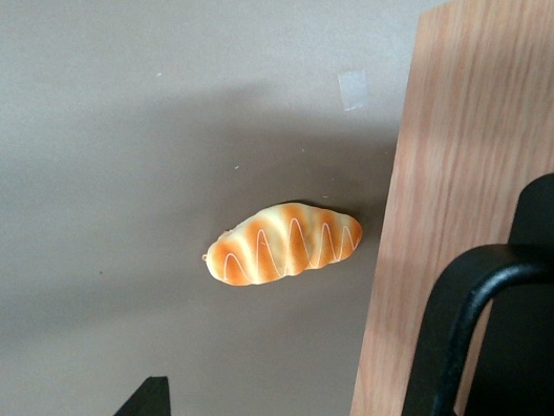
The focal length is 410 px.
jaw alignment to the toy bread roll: left 13 mm, up 15 mm
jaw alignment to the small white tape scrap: right 43 mm, up 141 mm
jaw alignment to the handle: right 51 mm, up 39 mm
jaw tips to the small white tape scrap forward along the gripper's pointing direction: 209 mm
